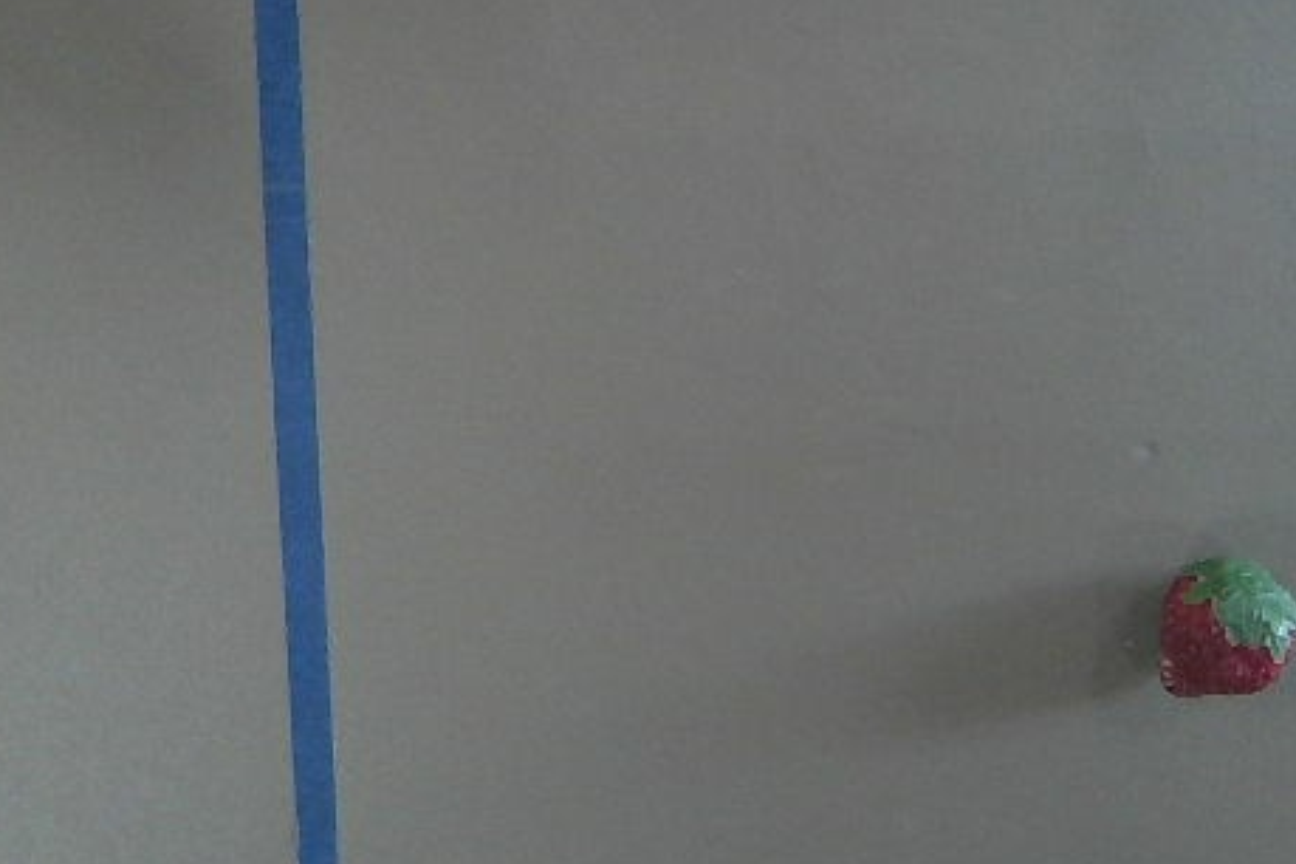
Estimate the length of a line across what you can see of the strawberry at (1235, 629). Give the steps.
Physical size ~ 3.0 cm
Edge pixels: (1235, 560), (1235, 693)
Apparent size = 693 - 560 = 133 px
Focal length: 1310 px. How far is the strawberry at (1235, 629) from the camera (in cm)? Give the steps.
Depth = focal length * physical size / apparent size = 1310 * 3.0 / 133 = 29.5 cm
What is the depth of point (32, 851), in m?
0.318
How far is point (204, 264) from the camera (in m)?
0.302
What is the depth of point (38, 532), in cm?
30.8
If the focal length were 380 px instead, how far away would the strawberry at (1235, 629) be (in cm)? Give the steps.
Depth = focal length * physical size / apparent size = 380 * 3.0 / 133 = 8.6 cm
